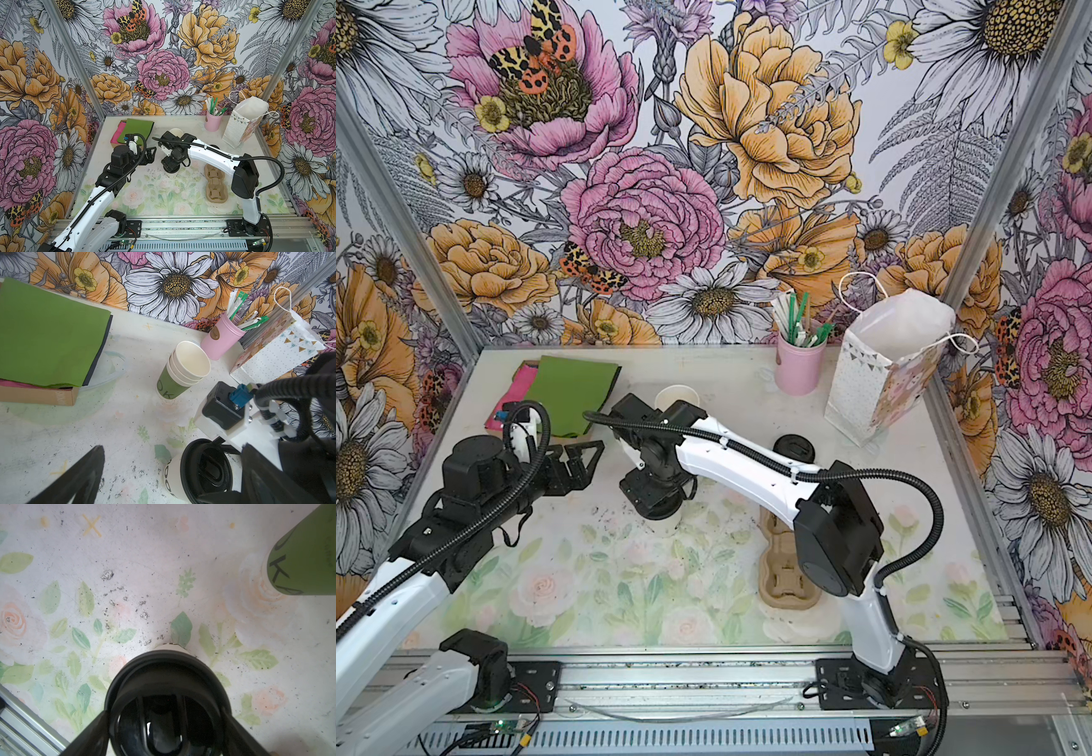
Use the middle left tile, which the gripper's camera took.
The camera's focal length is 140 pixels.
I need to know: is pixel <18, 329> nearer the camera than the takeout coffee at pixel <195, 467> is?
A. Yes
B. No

B. No

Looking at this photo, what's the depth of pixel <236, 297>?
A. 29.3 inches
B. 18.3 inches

B. 18.3 inches

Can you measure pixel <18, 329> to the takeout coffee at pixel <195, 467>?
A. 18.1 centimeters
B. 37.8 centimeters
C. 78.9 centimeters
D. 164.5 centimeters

B. 37.8 centimeters

